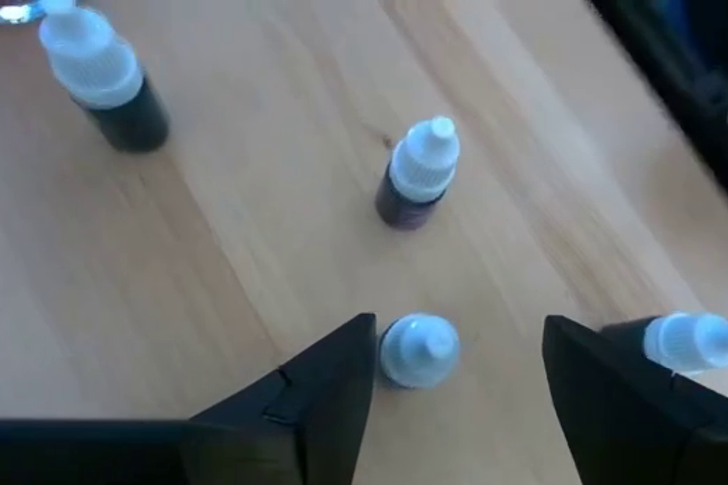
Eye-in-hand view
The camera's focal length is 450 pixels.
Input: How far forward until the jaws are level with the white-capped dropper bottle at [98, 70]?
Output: 17 mm
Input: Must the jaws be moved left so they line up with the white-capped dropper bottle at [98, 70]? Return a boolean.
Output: true
